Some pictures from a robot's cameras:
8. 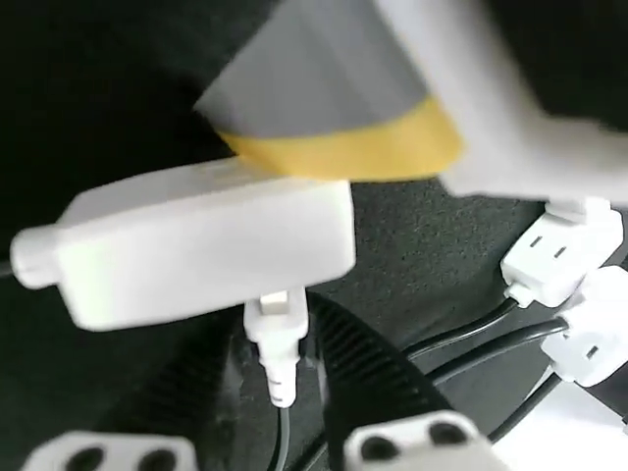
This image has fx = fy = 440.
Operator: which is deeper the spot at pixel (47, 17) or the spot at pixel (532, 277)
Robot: the spot at pixel (532, 277)
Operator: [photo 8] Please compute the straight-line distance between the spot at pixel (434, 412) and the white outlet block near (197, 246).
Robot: 5.2 centimeters
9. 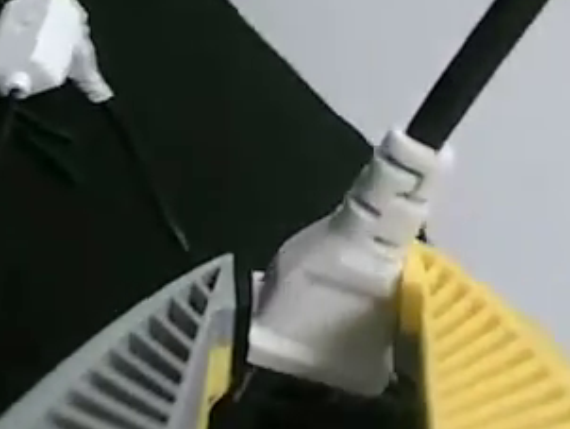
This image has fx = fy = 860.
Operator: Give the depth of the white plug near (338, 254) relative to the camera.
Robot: 12.6 centimeters
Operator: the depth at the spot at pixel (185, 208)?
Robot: 46.1 centimeters
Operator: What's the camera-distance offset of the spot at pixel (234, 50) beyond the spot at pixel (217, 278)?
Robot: 46.3 centimeters
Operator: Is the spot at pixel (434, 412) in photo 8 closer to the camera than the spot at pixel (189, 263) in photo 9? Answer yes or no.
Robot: yes
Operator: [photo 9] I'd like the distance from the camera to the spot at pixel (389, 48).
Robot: 93.9 centimeters
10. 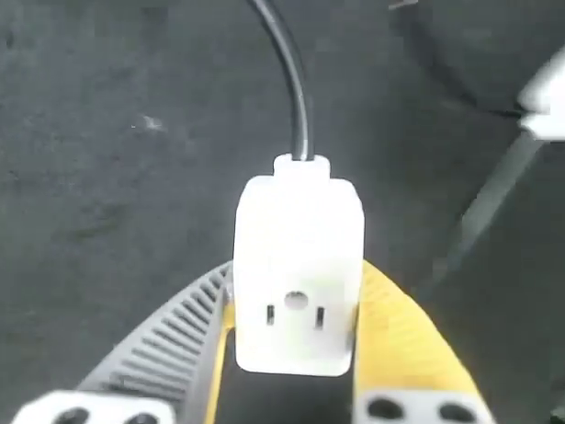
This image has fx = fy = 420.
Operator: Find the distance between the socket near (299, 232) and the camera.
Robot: 9.9 centimeters
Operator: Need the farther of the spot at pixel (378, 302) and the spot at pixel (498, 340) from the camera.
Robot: the spot at pixel (498, 340)
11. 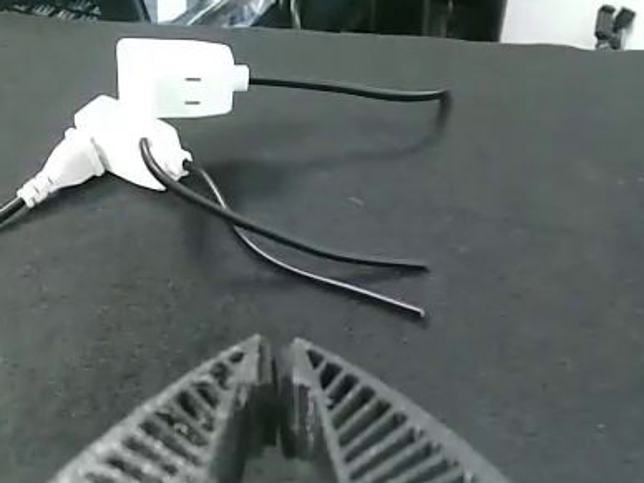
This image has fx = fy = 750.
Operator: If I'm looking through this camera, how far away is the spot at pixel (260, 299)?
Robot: 27.7 centimeters
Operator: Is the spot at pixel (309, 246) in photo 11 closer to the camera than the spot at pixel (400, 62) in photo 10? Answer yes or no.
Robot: no
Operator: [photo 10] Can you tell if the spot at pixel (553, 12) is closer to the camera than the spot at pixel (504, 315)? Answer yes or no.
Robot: yes
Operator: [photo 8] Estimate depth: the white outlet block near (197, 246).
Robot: 8.1 centimeters
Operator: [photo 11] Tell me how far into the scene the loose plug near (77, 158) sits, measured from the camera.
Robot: 32.7 centimeters
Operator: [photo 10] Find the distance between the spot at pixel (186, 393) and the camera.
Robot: 8.0 centimeters
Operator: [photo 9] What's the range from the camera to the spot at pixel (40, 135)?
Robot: 37.4 centimeters
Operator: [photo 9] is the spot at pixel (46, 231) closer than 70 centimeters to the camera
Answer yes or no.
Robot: yes
